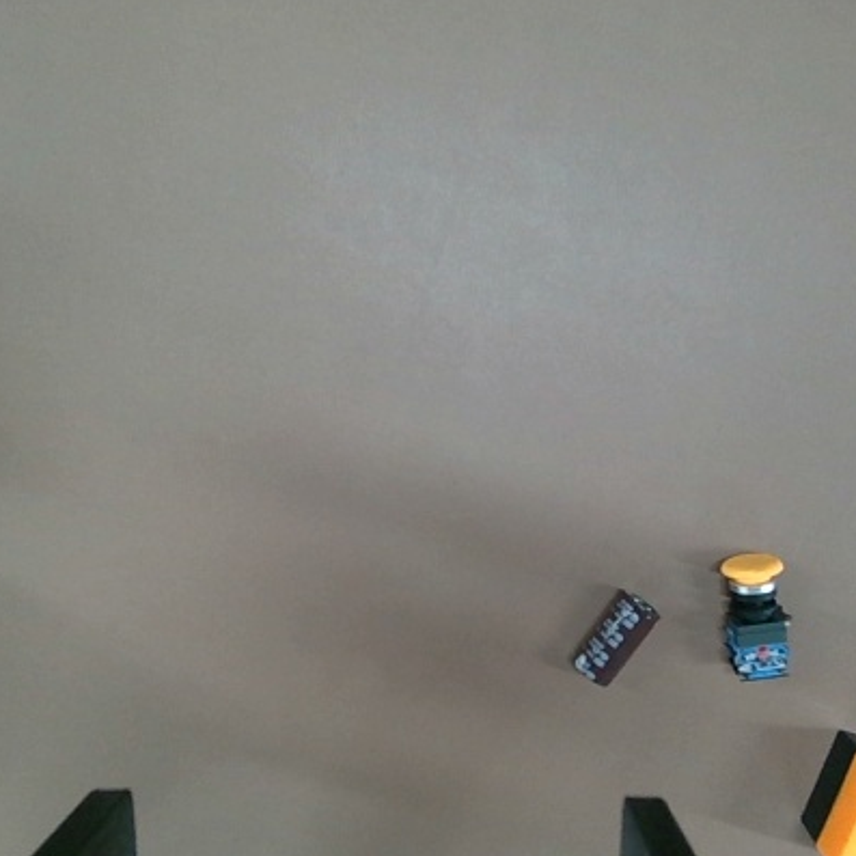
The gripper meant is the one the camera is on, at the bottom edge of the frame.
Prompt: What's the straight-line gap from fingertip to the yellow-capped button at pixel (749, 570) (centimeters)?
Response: roughly 43.0 cm

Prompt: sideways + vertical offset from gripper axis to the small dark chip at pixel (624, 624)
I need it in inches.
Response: 5.3 in right / 2.3 in down

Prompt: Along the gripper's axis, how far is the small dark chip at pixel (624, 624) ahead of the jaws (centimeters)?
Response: roughly 38.1 cm

